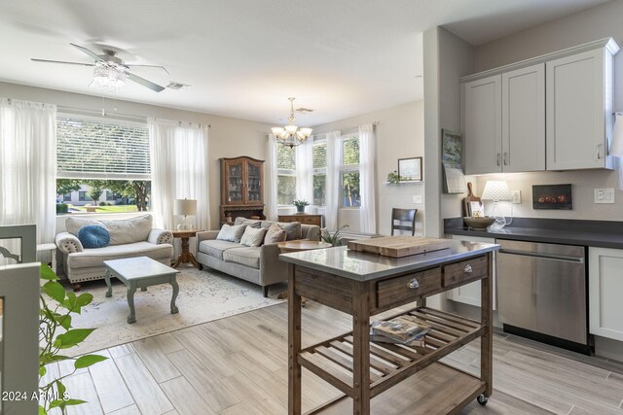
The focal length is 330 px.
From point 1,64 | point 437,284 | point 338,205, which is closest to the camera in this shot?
point 437,284

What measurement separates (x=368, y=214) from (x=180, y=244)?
340 cm

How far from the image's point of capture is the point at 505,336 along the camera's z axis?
2.75m

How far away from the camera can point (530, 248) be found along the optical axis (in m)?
2.56

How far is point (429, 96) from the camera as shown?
3049 mm

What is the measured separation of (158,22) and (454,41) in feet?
8.95

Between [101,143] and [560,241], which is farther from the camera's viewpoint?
[101,143]

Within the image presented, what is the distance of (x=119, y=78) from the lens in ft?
12.4

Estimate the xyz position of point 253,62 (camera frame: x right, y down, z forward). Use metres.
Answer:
(-0.67, -1.68, 3.83)

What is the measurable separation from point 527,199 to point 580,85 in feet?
3.38

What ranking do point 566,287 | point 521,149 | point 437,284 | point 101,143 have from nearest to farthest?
point 437,284, point 566,287, point 521,149, point 101,143

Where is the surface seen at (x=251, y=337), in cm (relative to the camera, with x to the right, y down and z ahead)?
(-51, 111, 281)

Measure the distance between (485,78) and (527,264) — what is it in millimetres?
1694

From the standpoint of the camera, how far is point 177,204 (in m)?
5.46

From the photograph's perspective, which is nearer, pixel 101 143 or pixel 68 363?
pixel 68 363

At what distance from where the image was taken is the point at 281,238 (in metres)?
4.29

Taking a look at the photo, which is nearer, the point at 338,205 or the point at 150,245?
the point at 150,245

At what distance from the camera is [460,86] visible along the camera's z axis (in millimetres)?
3188

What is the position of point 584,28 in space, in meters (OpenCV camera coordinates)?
(2.26, -1.48, 2.74)

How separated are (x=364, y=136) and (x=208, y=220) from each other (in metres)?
3.29

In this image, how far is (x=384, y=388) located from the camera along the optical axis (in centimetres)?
138

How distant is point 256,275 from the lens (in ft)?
13.1

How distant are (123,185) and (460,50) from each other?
5214mm
